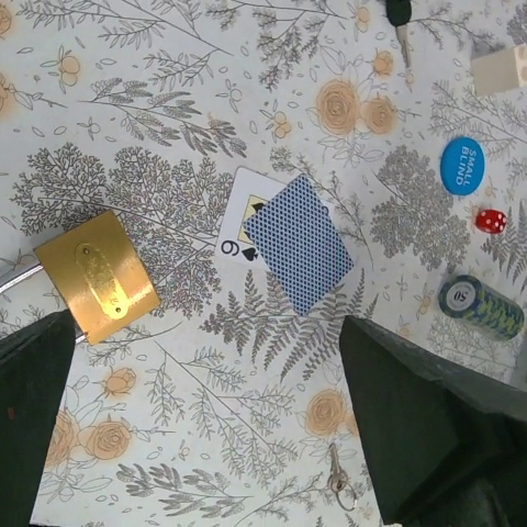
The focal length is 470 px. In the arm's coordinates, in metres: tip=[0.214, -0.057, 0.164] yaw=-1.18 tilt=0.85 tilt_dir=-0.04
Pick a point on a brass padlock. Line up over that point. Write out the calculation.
Brass padlock: at (88, 260)
Spot straight below the gripper: (109, 275)
Gap right in the image ≈ -0.012 m
Gap up in the image ≈ 0.008 m
Image right, in the arm's axes = (cos(yaw), sin(yaw)) = (cos(-1.18), sin(-1.18)) = (0.381, -0.925)
Image up, in the arm's axes = (-sin(yaw), cos(yaw)) = (0.925, 0.381)
Move = gap right × image right + gap up × image up = -0.012 × (0.381, -0.925) + 0.008 × (0.925, 0.381) = (0.003, 0.014) m
Target = tip + move = (0.214, -0.057) + (0.003, 0.014) = (0.217, -0.043) m
Distance to move = √(0.003² + 0.014²) = 0.014 m
Lined up to begin with (within 0.02 m)? 0.014 < 0.02, so yes
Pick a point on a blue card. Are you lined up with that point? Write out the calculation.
Blue card: at (292, 231)
Spot straight below the gripper: (109, 275)
Gap right in the image ≈ 0.137 m
Gap up in the image ≈ 0.023 m
Image right, in the arm's axes = (cos(yaw), sin(yaw)) = (cos(-1.18), sin(-1.18)) = (0.381, -0.925)
Image up, in the arm's axes = (-sin(yaw), cos(yaw)) = (0.925, 0.381)
Move = gap right × image right + gap up × image up = 0.137 × (0.381, -0.925) + 0.023 × (0.925, 0.381) = (0.073, -0.118) m
Target = tip + move = (0.214, -0.057) + (0.073, -0.118) = (0.287, -0.175) m
Distance to move = √(0.073² + (-0.118)²) = 0.139 m
Lined up (within 0.02 m)? 0.139 ≥ 0.02, so no
